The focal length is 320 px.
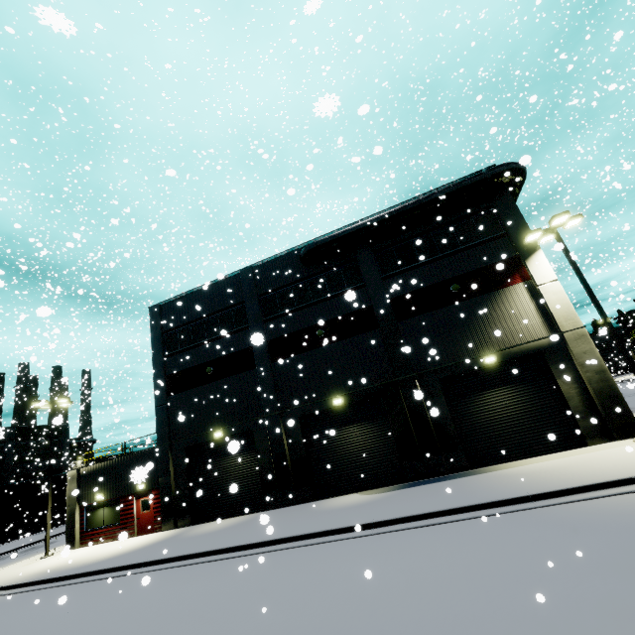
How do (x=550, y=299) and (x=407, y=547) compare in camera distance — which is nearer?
(x=407, y=547)

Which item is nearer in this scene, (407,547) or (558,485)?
(407,547)

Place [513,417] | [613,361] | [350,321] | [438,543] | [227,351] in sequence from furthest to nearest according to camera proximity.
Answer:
[613,361] → [227,351] → [350,321] → [513,417] → [438,543]

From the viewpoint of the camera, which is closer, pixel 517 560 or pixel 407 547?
pixel 517 560

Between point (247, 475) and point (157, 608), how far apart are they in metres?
9.89

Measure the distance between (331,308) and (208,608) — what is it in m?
14.3

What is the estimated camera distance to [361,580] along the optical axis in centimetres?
761

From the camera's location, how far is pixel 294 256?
21219mm

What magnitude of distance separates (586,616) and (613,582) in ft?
3.60

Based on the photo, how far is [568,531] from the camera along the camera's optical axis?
748 cm

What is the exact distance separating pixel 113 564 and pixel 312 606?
12427 millimetres

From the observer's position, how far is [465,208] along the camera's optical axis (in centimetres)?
1825

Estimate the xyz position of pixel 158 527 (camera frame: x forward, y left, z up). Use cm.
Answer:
(1945, 976, -1286)

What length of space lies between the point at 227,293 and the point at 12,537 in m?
48.3

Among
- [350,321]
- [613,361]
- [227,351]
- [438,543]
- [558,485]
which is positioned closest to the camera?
[438,543]

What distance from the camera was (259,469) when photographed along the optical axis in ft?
60.1

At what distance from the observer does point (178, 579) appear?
10.9 metres

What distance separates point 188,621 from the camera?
7.79 m

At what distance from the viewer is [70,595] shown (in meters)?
12.2

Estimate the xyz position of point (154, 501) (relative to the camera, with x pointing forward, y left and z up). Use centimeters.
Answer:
(2000, 1028, -1159)

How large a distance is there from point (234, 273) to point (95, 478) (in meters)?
17.1

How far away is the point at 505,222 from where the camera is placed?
17.1 metres

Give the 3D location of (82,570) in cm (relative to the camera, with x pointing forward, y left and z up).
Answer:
(1440, 1064, -1145)
